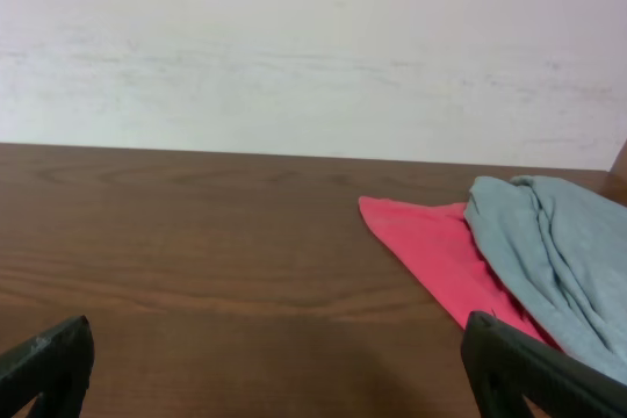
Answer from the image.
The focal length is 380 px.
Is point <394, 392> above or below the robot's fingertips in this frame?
below
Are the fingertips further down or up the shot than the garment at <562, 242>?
down
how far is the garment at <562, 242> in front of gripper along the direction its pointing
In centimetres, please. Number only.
24.5
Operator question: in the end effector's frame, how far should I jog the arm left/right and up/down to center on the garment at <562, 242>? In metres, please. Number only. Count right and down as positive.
(0.278, 0.109)
